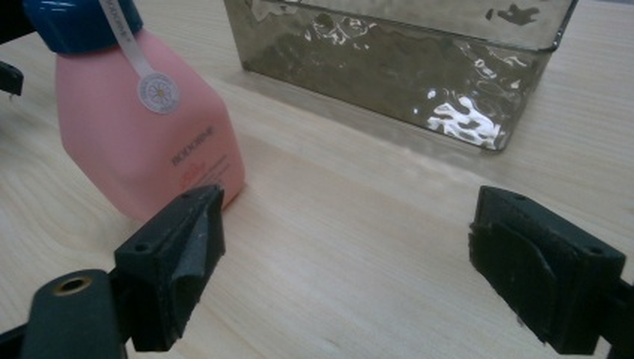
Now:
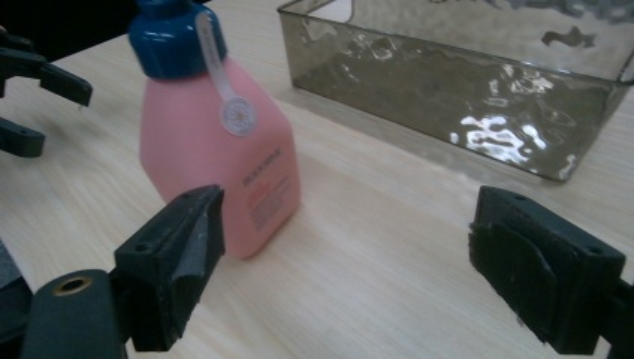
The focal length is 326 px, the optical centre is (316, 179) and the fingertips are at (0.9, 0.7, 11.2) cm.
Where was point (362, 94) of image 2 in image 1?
[311, 74]
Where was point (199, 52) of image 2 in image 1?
[105, 23]
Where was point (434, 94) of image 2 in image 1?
[379, 71]
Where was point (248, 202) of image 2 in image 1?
[181, 183]
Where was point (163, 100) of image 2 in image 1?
[74, 78]
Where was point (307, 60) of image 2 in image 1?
[254, 41]
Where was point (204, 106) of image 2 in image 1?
[118, 83]
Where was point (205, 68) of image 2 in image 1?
[115, 41]
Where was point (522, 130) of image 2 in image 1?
[459, 102]
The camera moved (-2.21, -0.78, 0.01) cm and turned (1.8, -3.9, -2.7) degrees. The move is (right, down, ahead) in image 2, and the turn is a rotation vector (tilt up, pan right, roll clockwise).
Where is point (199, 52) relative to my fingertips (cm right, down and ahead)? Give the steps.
Same point in image 1: (105, 23)
Lens distortion: small
With the camera's turn undone = (105, 23) rotated by (-1.8, 3.9, 2.7) degrees = (145, 32)
Disparity in x = 145 - 199 = -54 px
Pixels from centre = 145 - 316 = -171 px
Depth = (focal length × move right - pixels from centre × move ahead) / disparity = (326 × (-2.21) - (-171) × 0.01) / (-54) = (-720.46 - (-1.71)) / (-54) = -718.75 / (-54) = 13.3 cm
Right of the camera = (x - centre x) × depth / focal length = (199 - 316) × 13.3 / 326 = -4.8 cm
Down from the camera = (y - centre y) × depth / focal length = (52 - 179) × 13.3 / 326 = -5.2 cm
From the fingertips = (right, down, depth) - fingertips = (-4.8, -5.2, 13.3) - (0.9, 0.7, 11.2) = (-5.7, -5.9, 2.1) cm
Would closing now pinch that exact spot? no
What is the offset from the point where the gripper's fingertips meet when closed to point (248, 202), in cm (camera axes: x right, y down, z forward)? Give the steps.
Same point in image 1: (181, 183)
Lens distortion: small
With the camera's turn undone = (181, 183) rotated by (-1.8, 3.9, 2.7) degrees = (206, 187)
Disparity in x = 206 - 248 = -42 px
Pixels from centre = 206 - 316 = -110 px
Depth = (focal length × move right - pixels from centre × move ahead) / disparity = (326 × (-2.21) - (-110) × 0.01) / (-42) = (-720.46 - (-1.1)) / (-42) = -719.36 / (-42) = 17.1 cm
Right of the camera = (x - centre x) × depth / focal length = (248 - 316) × 17.1 / 326 = -3.6 cm
Down from the camera = (y - centre y) × depth / focal length = (202 - 179) × 17.1 / 326 = 1.2 cm
From the fingertips = (right, down, depth) - fingertips = (-3.6, 1.2, 17.1) - (0.9, 0.7, 11.2) = (-4.5, 0.5, 5.9) cm
Would closing now pinch that exact spot? no
